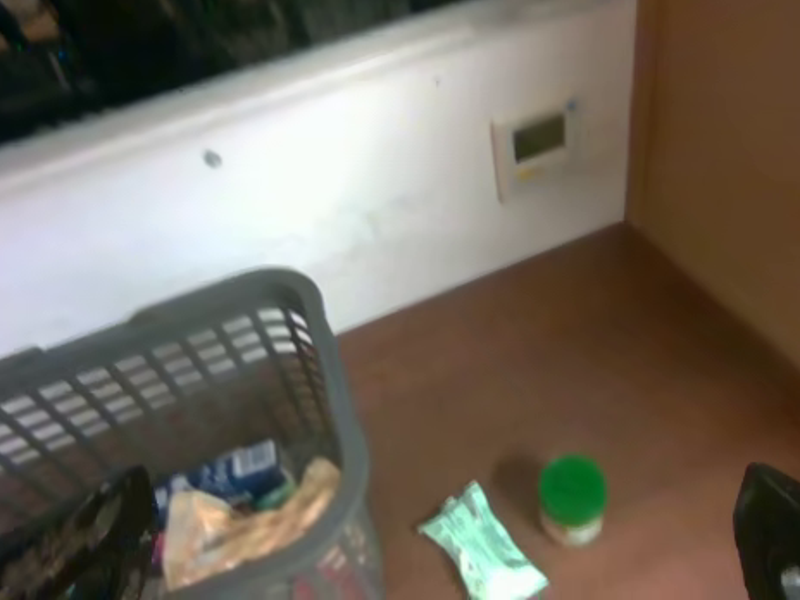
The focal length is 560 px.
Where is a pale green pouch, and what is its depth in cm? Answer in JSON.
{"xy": [481, 543], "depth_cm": 58.2}
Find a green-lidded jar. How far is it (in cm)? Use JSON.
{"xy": [569, 499], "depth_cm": 54.7}
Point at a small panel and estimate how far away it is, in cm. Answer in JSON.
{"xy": [533, 138], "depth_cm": 76.8}
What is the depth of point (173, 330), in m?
0.544
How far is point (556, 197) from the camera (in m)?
0.858
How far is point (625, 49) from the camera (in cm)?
74.2
